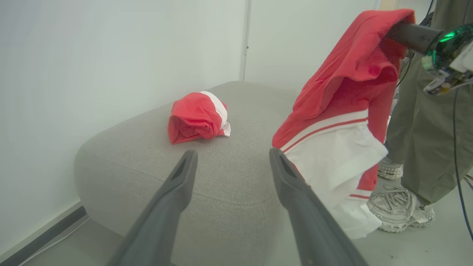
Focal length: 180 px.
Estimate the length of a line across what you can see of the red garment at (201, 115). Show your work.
Actual span ~ 14.6 cm
Opposite edges: (168, 120), (226, 112)
Apparent span = sqrt((226 - 168)**2 + (120 - 112)**2) = 59 px
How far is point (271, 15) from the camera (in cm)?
132.5
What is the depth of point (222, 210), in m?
0.326
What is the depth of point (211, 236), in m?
0.333
